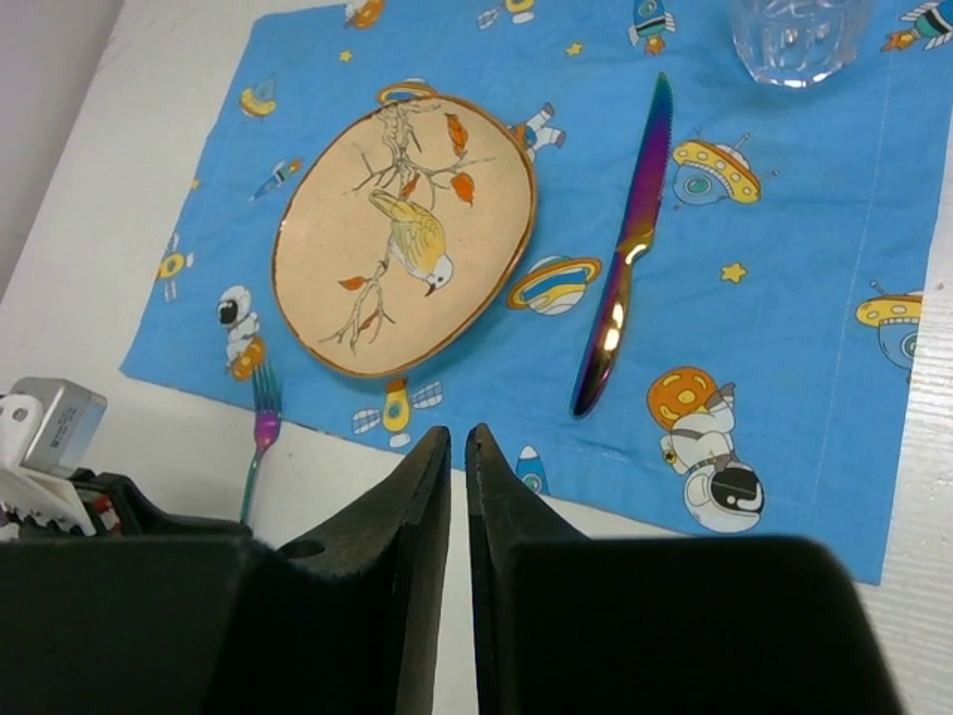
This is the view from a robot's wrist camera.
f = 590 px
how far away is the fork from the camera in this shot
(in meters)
0.429
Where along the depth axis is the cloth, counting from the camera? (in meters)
0.288
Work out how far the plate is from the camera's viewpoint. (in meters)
0.400
